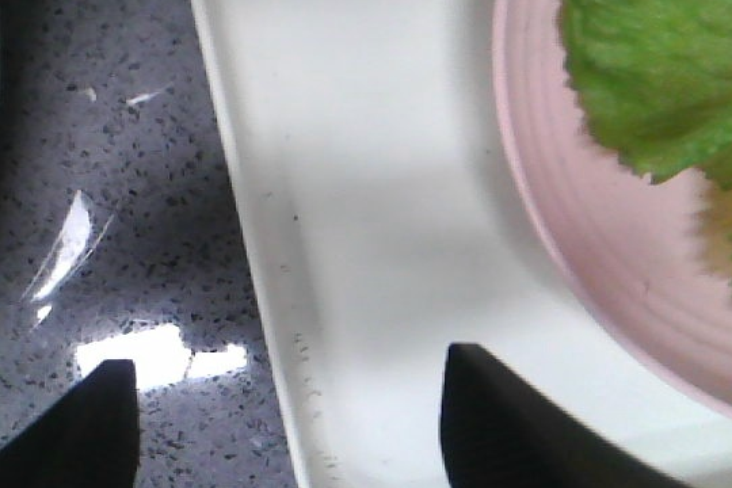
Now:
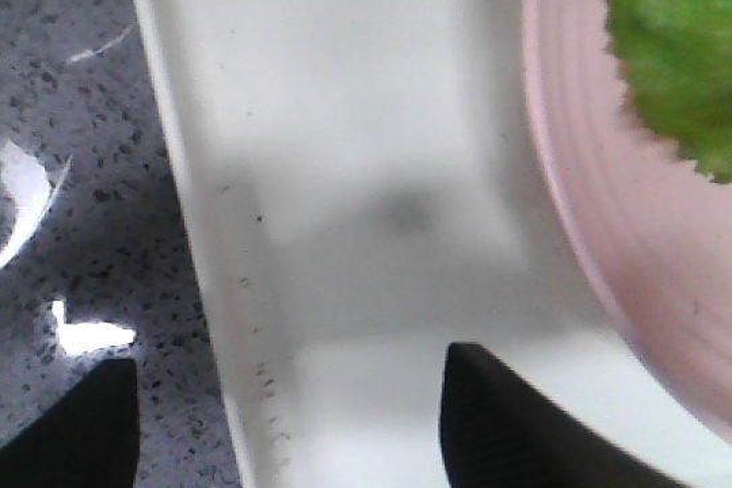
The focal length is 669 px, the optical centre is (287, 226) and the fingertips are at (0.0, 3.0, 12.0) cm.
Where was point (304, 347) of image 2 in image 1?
[332, 319]
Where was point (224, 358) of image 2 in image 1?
[269, 329]
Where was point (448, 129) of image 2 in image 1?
[443, 147]
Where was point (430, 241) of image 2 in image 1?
[429, 234]
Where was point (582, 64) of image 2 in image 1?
[546, 96]
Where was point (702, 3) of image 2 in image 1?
[639, 48]
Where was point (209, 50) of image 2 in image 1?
[258, 87]
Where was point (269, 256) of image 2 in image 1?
[303, 248]
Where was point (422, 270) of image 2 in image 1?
[424, 257]
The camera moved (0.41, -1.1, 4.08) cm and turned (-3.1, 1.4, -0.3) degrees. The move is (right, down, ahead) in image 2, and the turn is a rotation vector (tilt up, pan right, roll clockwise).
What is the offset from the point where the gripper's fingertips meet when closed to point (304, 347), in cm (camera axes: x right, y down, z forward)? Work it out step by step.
Same point in image 1: (332, 319)
Lens distortion: small
With the camera's turn undone = (332, 319) rotated by (3.1, -1.4, 0.3) degrees = (315, 282)
Shift in y = 282 − 347 = -65 px
Pixels from centre = 282 − 226 = 56 px
Depth = (focal length × move down − pixels from centre × move ahead) ÷ shift = (669 × (-1.1) − 56 × 4.08) ÷ (-65) = (-735.9 − 228.48) ÷ (-65) = -964.38 ÷ (-65) = 14.8 cm
Right of the camera = (x − centre x) × depth ÷ focal length = (304 − 287) × 14.8 ÷ 669 = 0.4 cm
Down from the camera = (y − centre y) × depth ÷ focal length = (347 − 226) × 14.8 ÷ 669 = 2.7 cm
Offset = (right, down, depth) − fingertips = (0.4, 2.7, 14.8) − (0.0, 3.0, 12.0) = (0.4, -0.3, 2.8) cm
Between the fingers? no
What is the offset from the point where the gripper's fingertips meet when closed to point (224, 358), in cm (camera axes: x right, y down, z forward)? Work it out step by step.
Same point in image 1: (269, 329)
Lens distortion: small
With the camera's turn undone = (269, 329) rotated by (3.1, -1.4, 0.3) degrees = (252, 292)
Shift in y = 292 − 358 = -66 px
Pixels from centre = 292 − 226 = 66 px
Depth = (focal length × move down − pixels from centre × move ahead) ÷ shift = (669 × (-1.1) − 66 × 4.08) ÷ (-66) = (-735.9 − 269.28) ÷ (-66) = -1005.18 ÷ (-66) = 15.2 cm
Right of the camera = (x − centre x) × depth ÷ focal length = (224 − 287) × 15.2 ÷ 669 = -1.4 cm
Down from the camera = (y − centre y) × depth ÷ focal length = (358 − 226) × 15.2 ÷ 669 = 3.0 cm
Offset = (right, down, depth) − fingertips = (-1.4, 3.0, 15.2) − (0.0, 3.0, 12.0) = (-1.4, 0.0, 3.2) cm
Between the fingers? no
